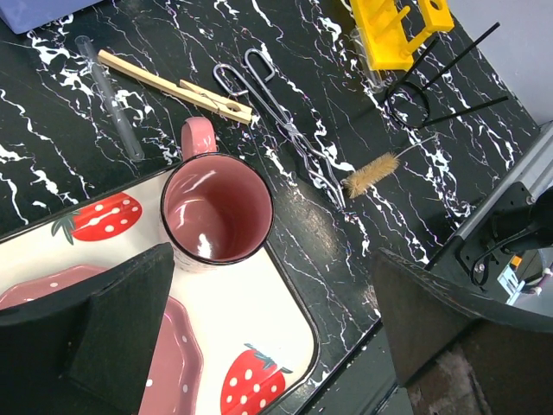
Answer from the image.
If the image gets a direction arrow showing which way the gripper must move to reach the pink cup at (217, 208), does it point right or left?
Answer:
left
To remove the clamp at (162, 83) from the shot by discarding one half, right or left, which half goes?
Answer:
left
